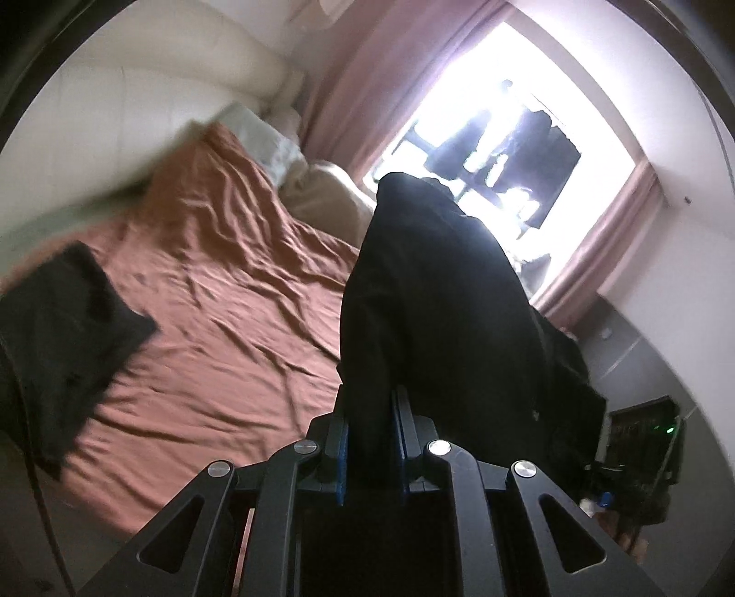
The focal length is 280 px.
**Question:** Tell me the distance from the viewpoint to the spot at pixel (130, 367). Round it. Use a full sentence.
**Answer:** Along the camera's viewing axis, the spot at pixel (130, 367) is 31 cm out.

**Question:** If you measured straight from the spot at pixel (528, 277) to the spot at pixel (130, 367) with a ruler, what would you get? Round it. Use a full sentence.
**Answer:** The direct distance between the spot at pixel (528, 277) and the spot at pixel (130, 367) works out to 253 cm.

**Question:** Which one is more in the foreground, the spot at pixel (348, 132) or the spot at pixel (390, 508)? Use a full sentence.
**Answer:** Of the spot at pixel (348, 132) and the spot at pixel (390, 508), the shallower in depth is the spot at pixel (390, 508).

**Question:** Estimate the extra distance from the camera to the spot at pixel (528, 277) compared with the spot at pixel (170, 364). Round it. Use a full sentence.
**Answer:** The offset in depth of the spot at pixel (528, 277) relative to the spot at pixel (170, 364) is 174 cm.

